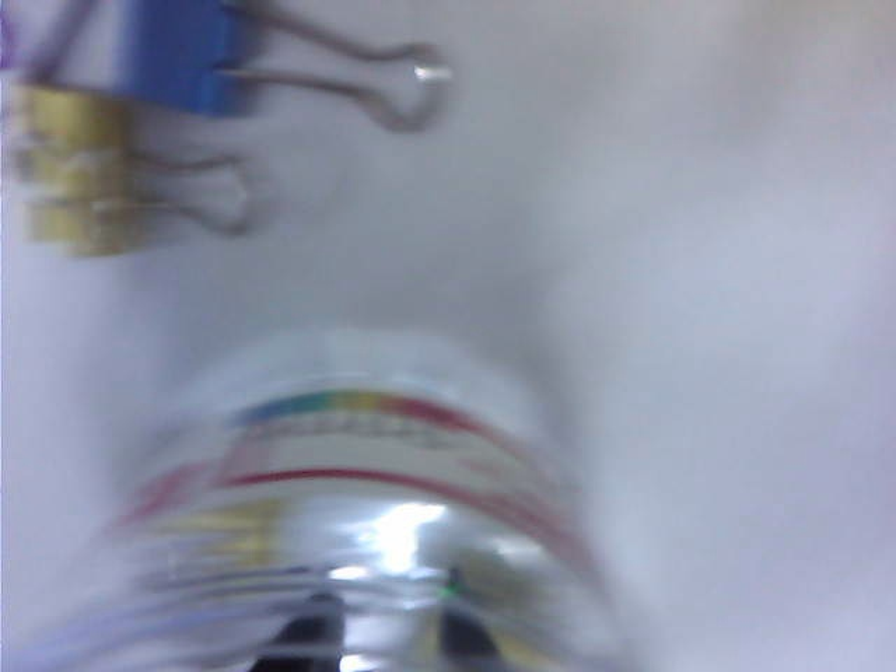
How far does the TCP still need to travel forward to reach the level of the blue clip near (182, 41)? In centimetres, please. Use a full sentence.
Looking down the gripper's axis, the fingertips are behind the blue clip near (182, 41) by 4.6 centimetres.
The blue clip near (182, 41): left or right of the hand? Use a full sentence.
In this image, the blue clip near (182, 41) sits on the gripper's left.
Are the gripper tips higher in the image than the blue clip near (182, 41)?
No.
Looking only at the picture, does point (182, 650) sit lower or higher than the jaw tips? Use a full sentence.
Point (182, 650) is lower in the picture.
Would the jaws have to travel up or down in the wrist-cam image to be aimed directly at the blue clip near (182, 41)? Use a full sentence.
Seen from the hand camera, aiming at the blue clip near (182, 41) calls for a shift up.
